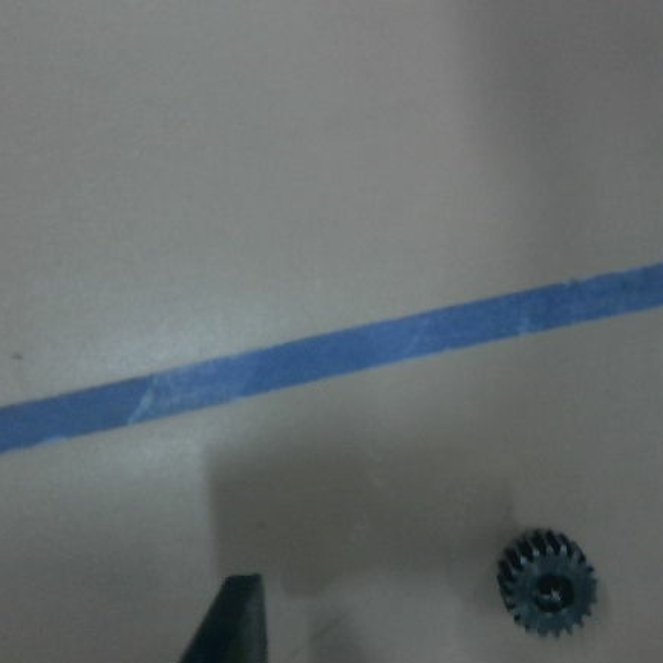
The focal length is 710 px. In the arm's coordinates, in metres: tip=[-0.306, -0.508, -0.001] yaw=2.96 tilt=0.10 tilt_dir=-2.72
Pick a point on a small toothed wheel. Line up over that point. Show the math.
Small toothed wheel: at (545, 579)
Going straight down, the gripper lands at: (468, 573)
Error right in the image: about 0.017 m
Error up in the image: about -0.001 m
Image right, in the arm's axes = (cos(yaw), sin(yaw)) = (cos(2.96), sin(2.96)) = (-0.984, 0.181)
Image up, in the arm's axes = (-sin(yaw), cos(yaw)) = (-0.181, -0.984)
Move = error right * image right + error up * image up = 0.017 * (-0.984, 0.181) + (-0.001) * (-0.181, -0.984) = (-0.017, 0.004) m
New position = tip + move = (-0.306, -0.508) + (-0.017, 0.004) = (-0.323, -0.504) m
Length of the move = sqrt((-0.017)^2 + 0.004^2) = 0.017 m
Lined up before moving (within 0.02 m)? 0.017 < 0.02, so yes
